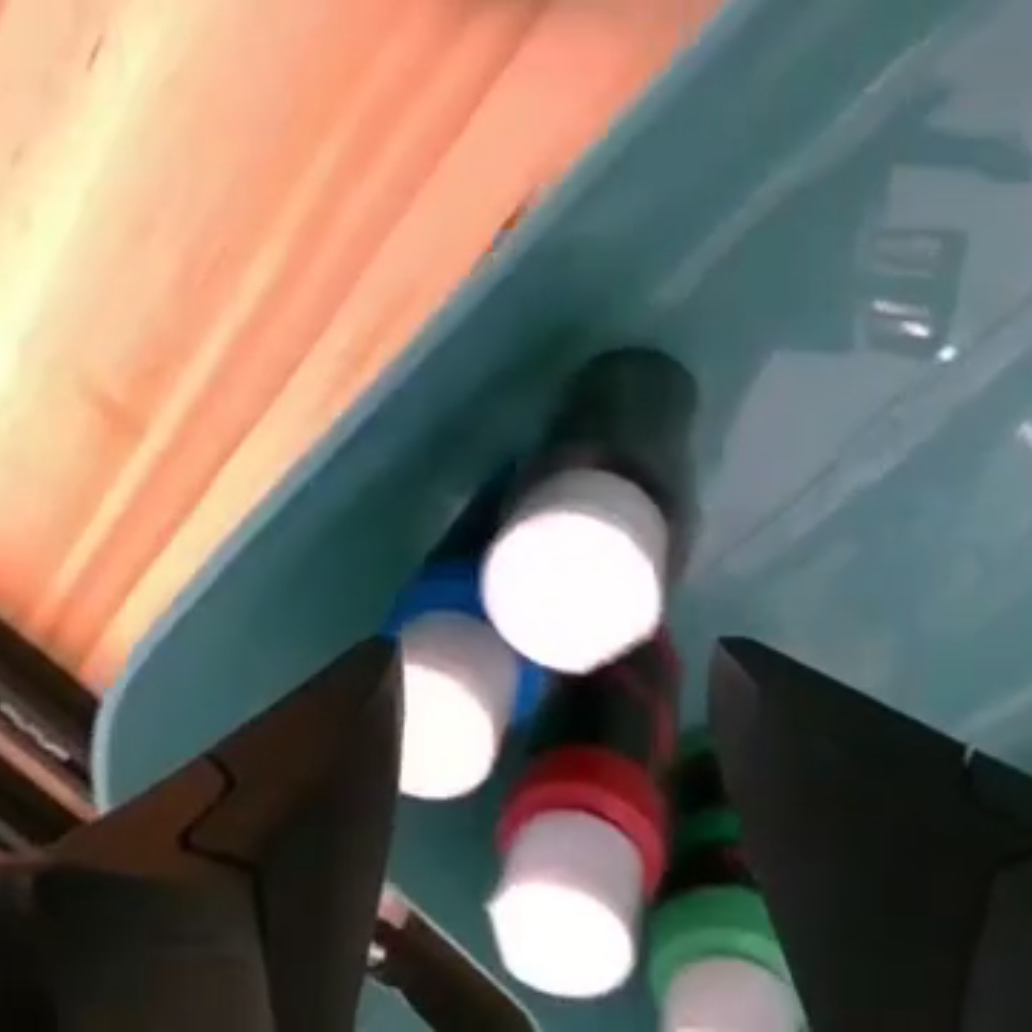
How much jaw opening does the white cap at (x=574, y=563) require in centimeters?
2.5
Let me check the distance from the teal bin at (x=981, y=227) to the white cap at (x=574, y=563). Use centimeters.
12.7
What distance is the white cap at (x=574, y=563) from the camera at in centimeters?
13.1
